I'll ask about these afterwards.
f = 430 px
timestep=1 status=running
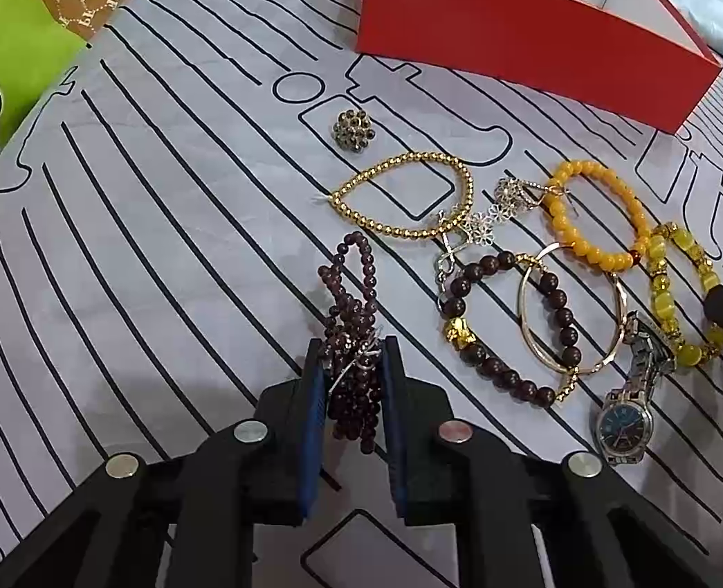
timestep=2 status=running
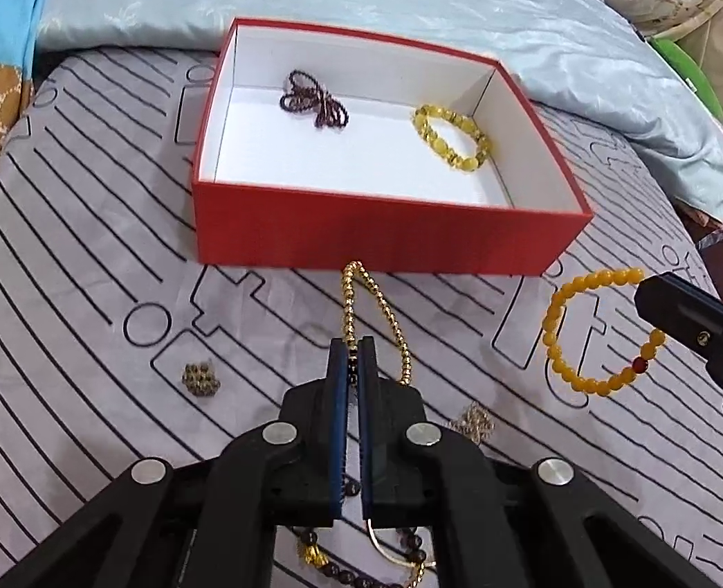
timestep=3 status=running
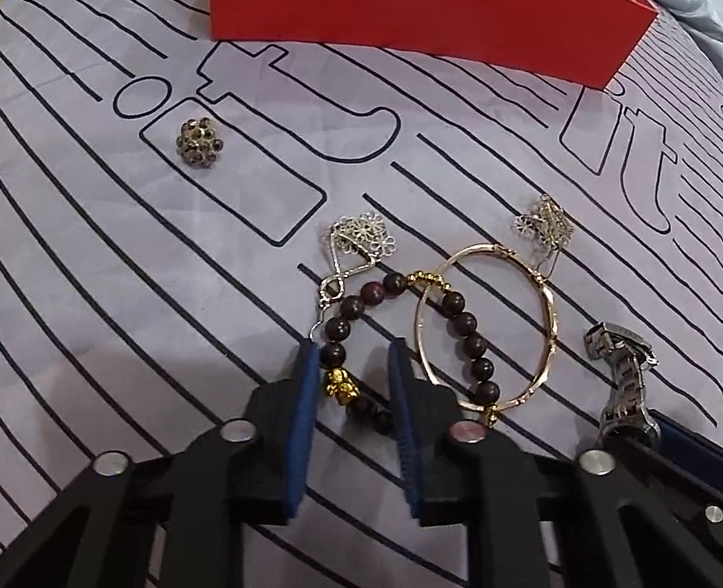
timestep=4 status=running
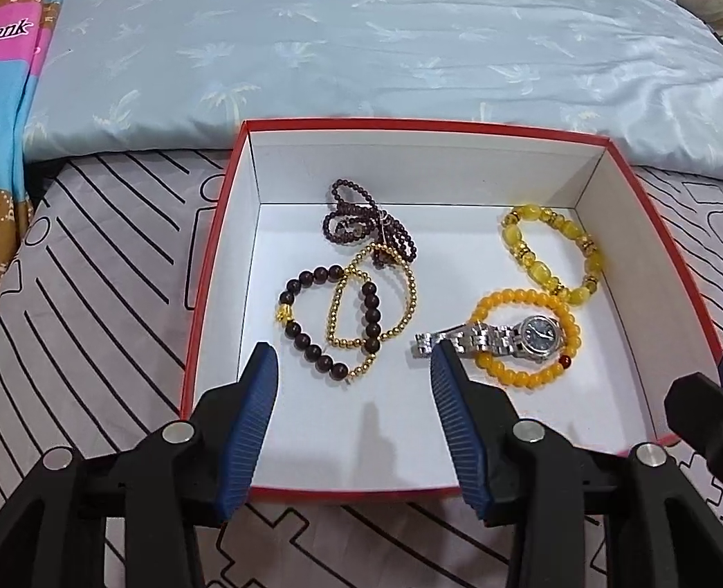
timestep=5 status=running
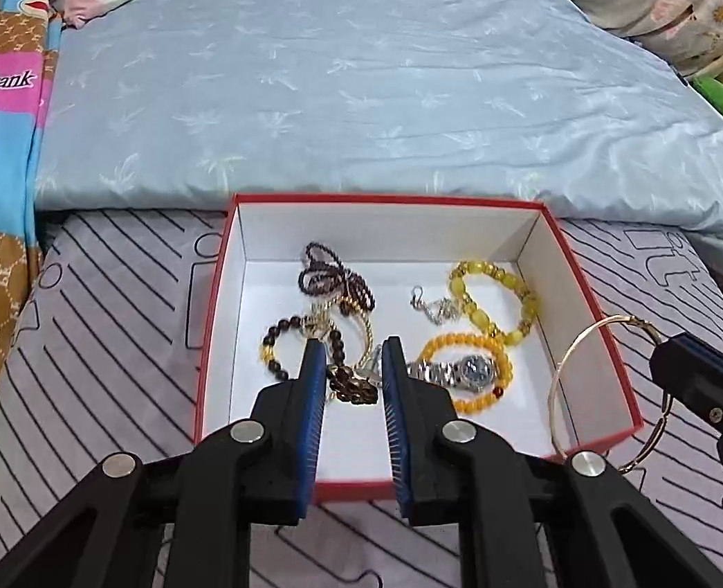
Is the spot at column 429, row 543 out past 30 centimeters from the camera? No
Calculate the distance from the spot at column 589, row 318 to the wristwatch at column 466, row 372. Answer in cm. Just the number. 8.7
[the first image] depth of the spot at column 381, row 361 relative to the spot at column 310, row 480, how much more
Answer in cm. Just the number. 4.0
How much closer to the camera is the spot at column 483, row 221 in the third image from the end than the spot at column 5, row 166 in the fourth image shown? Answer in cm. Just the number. 7.4
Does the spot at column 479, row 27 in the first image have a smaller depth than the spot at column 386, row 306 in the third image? No
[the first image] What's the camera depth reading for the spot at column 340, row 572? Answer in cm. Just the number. 11.8
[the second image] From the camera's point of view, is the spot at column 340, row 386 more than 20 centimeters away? No
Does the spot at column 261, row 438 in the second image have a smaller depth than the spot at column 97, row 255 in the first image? Yes
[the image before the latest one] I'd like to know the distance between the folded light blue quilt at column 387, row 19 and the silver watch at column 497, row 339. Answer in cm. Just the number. 32.7
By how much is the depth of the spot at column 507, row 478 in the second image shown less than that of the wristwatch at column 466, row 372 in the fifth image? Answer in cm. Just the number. 19.4
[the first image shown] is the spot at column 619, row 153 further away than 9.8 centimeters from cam Yes
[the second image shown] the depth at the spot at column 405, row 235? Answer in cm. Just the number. 22.0
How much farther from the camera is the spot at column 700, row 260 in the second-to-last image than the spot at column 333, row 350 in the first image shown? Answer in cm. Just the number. 14.3
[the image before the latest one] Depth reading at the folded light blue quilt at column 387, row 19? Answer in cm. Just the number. 35.4
